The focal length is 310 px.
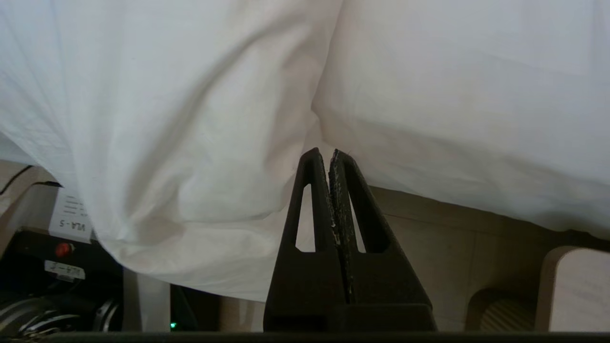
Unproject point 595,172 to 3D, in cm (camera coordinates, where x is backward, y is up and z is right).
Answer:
(-21.1, 0.0, 20.1)

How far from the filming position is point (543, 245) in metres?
0.742

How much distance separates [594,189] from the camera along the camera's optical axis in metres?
0.220

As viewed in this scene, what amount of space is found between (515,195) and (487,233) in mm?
580

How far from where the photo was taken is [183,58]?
0.501ft

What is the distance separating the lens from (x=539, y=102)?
210 mm

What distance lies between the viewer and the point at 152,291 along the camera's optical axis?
24.21 inches

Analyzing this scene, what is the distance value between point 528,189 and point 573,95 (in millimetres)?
82

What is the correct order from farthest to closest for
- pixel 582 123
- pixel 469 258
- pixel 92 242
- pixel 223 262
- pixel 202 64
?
pixel 469 258 → pixel 92 242 → pixel 223 262 → pixel 582 123 → pixel 202 64

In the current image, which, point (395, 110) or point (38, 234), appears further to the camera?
point (38, 234)

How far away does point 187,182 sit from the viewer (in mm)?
189

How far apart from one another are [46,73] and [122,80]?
64 millimetres

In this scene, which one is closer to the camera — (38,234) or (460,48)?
(460,48)

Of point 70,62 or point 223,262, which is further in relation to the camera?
point 223,262

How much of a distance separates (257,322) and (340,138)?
2.401 feet

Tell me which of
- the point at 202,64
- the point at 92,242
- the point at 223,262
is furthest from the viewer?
the point at 92,242

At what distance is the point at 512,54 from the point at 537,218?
0.178m

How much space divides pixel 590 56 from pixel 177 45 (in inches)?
9.97

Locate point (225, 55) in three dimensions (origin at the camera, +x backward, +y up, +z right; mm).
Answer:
(-151, 57, -40)

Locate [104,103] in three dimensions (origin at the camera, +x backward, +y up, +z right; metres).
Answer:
(-0.166, 0.038, -0.109)

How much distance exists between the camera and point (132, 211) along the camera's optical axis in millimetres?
193

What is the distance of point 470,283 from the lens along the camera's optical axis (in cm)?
77.4

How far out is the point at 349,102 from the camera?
9.58 inches
